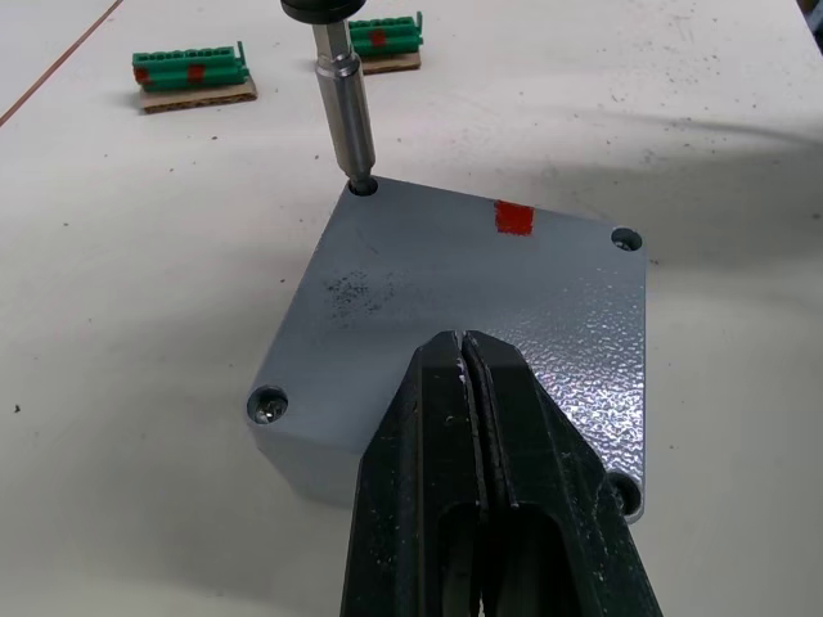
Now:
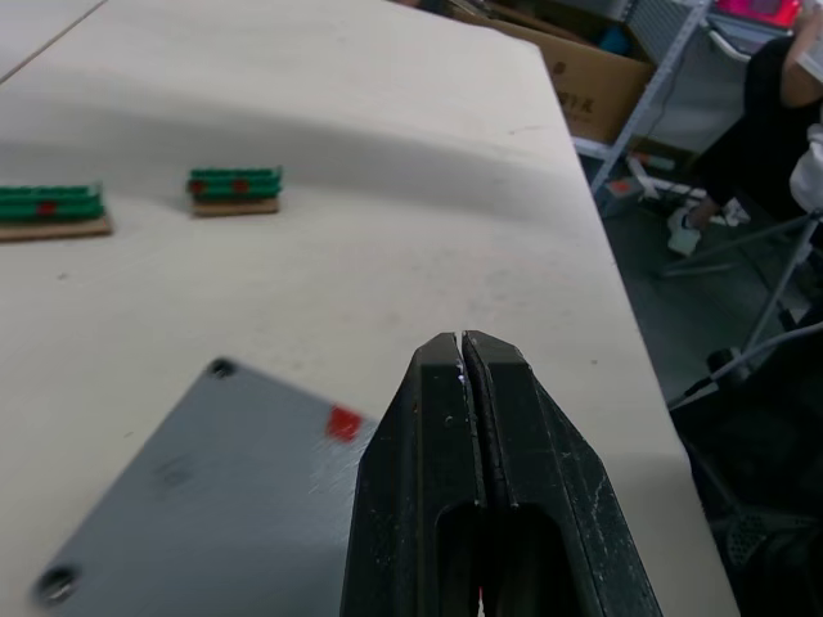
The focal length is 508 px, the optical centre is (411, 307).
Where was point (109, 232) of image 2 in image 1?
[254, 94]
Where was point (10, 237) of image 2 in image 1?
[168, 103]
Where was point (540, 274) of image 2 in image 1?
[740, 113]
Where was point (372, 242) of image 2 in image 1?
[527, 89]
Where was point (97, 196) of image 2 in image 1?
[240, 57]
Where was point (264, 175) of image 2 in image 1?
[402, 24]
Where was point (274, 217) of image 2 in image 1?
[417, 72]
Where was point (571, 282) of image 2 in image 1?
[784, 120]
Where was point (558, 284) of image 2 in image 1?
[765, 124]
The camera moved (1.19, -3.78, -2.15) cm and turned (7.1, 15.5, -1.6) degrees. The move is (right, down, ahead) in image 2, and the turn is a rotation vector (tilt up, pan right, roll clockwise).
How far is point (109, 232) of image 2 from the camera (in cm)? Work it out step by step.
In image 1: (254, 94)
Lens distortion: small
With the camera's turn undone = (254, 94) rotated by (-7.1, -15.5, 1.6) degrees = (103, 136)
Parallax in y = 136 − 232 = -96 px
Pixels from centre = 136 − 307 = -171 px
Depth = (focal length × move down − pixels from centre × move ahead) ÷ parallax = (508 × (-3.78) − (-171) × (-2.15)) ÷ (-96) = (-1920.24 − 367.65) ÷ (-96) = -2287.89 ÷ (-96) = 23.8 cm
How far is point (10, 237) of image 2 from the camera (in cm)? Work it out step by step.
In image 1: (168, 103)
Lens distortion: small
With the camera's turn undone = (168, 103) rotated by (-7.1, -15.5, 1.6) degrees = (-7, 133)
Parallax in y = 133 − 237 = -104 px
Pixels from centre = 133 − 307 = -174 px
Depth = (focal length × move down − pixels from centre × move ahead) ÷ parallax = (508 × (-3.78) − (-174) × (-2.15)) ÷ (-104) = (-1920.24 − 374.1) ÷ (-104) = -2294.34 ÷ (-104) = 22.1 cm
